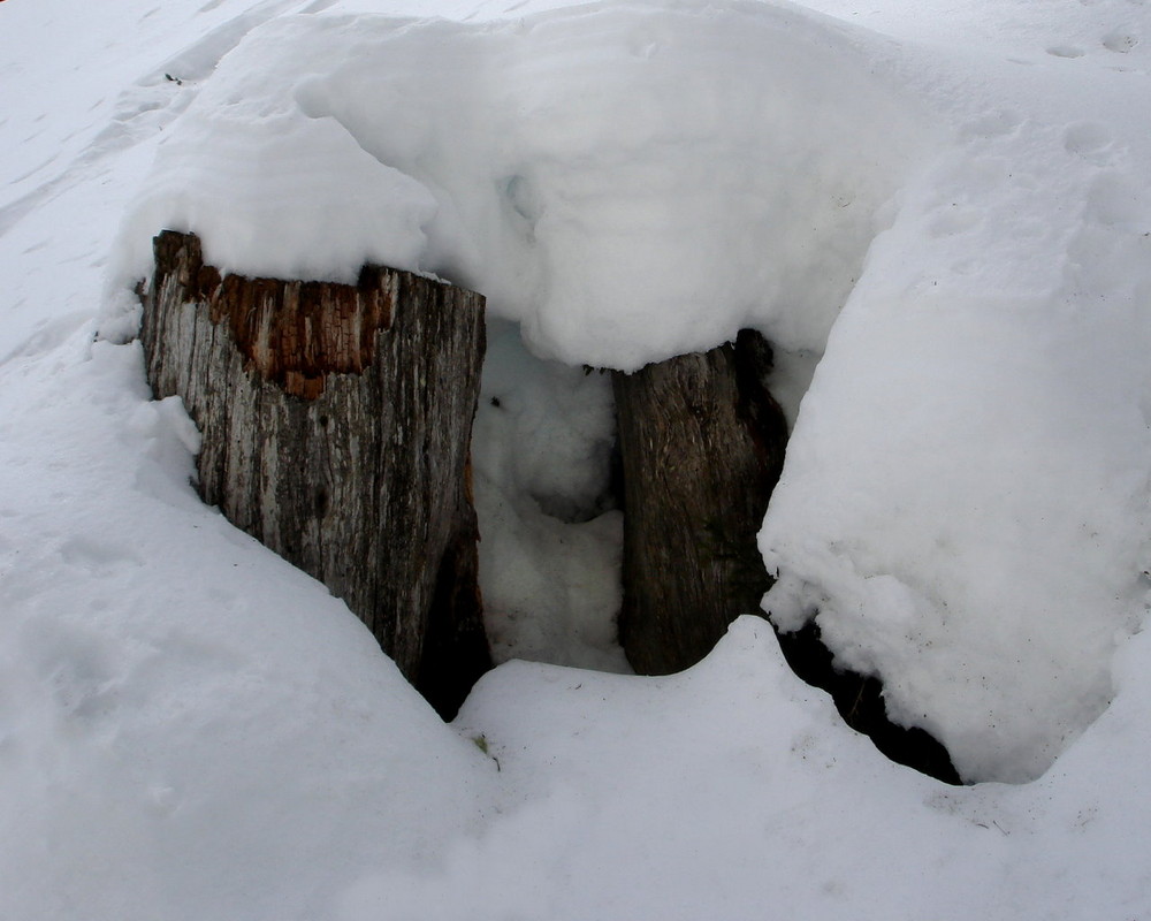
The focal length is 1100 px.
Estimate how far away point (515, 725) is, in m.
1.129
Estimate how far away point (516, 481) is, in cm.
161.3
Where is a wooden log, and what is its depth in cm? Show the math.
Position in the image: (337, 438)
Opposite edges: (182, 234), (489, 665)
Size in pixels = √((489 - 182)² + (665 - 234)²) = 529 px
Physical size ≈ 58.0 cm
Depth = focal length × physical size / size in pixels = 1100 × 58.0 / 529 = 120.6 cm
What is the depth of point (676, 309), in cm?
128.7
